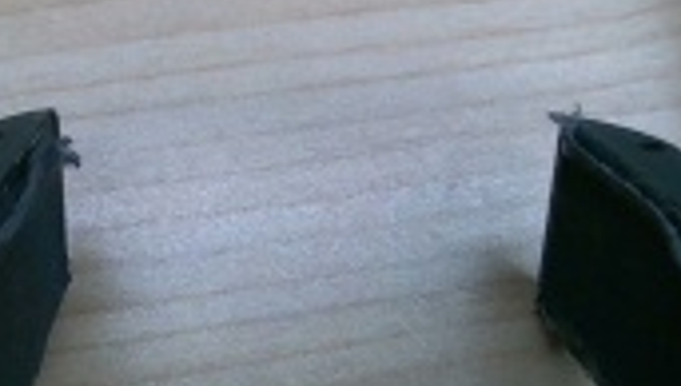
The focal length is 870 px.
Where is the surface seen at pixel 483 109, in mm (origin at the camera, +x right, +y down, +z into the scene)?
(19, -12, 124)

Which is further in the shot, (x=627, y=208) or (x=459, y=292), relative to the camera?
(x=459, y=292)

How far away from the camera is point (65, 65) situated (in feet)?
0.387

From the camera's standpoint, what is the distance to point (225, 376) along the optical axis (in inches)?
4.09

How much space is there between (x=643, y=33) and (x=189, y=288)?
0.076 m

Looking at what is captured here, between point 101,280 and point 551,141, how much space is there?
2.49 inches

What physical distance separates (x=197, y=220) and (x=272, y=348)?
0.062ft

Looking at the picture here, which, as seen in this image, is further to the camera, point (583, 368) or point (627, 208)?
point (583, 368)

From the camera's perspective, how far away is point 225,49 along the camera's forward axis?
12.2cm

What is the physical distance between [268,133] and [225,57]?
0.014 m

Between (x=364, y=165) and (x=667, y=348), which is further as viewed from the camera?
(x=364, y=165)

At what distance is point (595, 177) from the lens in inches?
3.45

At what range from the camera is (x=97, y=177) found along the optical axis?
0.112m

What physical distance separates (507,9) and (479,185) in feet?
0.098

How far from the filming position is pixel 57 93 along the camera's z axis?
0.116m

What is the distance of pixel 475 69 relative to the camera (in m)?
0.126

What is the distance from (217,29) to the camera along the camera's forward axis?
0.124 meters

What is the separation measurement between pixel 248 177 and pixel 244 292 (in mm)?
16

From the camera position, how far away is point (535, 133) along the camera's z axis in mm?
123

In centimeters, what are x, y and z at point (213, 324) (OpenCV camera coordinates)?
(-1.6, 1.6, 10.6)

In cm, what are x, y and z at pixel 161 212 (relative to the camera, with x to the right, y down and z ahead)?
(-2.4, 0.3, 11.1)
